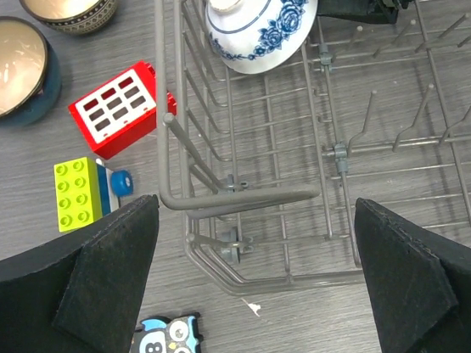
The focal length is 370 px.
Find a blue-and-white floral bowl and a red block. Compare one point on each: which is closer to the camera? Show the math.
Blue-and-white floral bowl: at (262, 2), depth: about 31.2 cm
Red block: at (114, 112), depth: about 38.7 cm
Comparison: 31.2 < 38.7
Answer: blue-and-white floral bowl
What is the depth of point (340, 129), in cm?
39.8
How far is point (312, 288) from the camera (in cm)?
35.5
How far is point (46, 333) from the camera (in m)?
0.072
